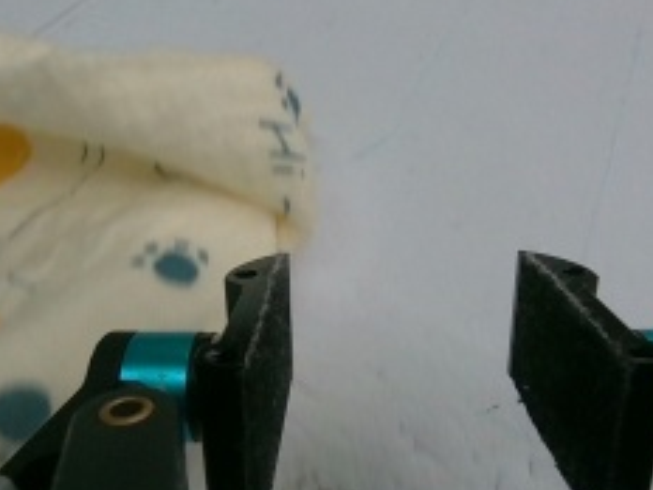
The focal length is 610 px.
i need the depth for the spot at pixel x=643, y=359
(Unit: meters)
0.07 meters
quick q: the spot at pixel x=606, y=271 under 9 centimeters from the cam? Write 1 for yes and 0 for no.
0
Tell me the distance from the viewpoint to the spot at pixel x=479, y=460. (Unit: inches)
5 inches
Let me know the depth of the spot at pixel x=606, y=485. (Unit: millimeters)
74 millimeters
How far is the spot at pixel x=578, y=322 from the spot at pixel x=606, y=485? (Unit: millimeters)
21 millimeters
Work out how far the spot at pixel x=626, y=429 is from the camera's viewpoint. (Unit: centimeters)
7 centimeters
